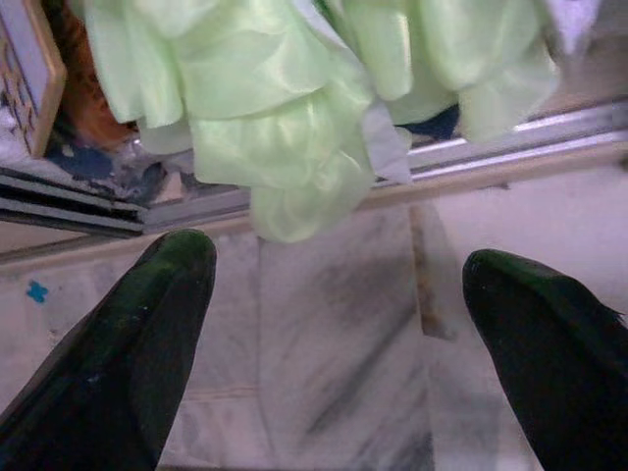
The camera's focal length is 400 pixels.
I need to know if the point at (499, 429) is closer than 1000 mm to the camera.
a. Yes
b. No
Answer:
a.
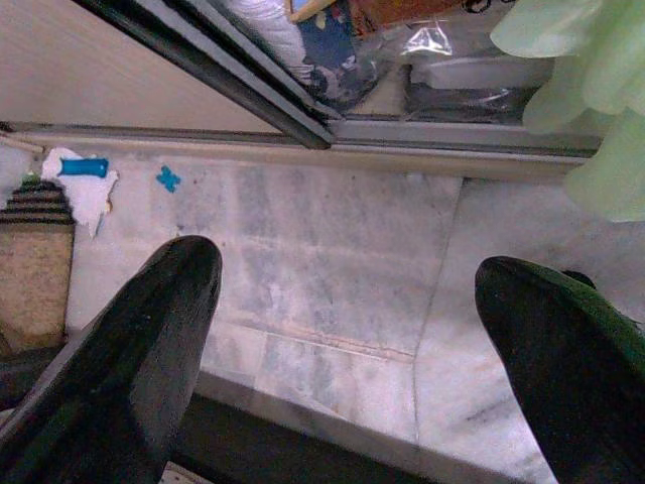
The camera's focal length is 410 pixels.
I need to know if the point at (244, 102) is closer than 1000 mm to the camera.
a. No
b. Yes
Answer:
b.
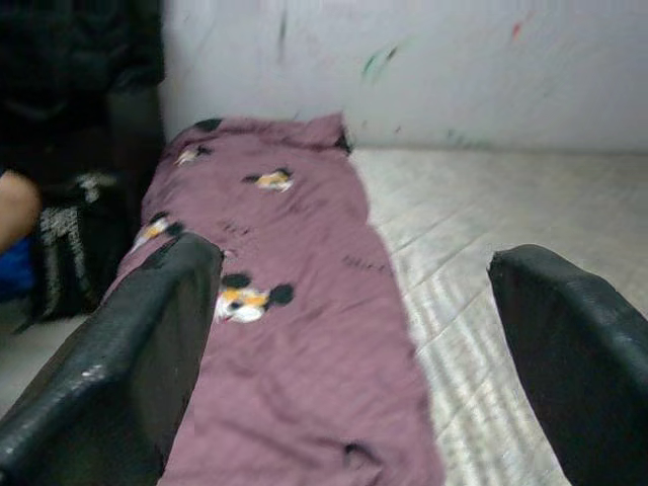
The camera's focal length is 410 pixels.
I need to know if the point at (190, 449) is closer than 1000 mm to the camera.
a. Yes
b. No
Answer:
a.
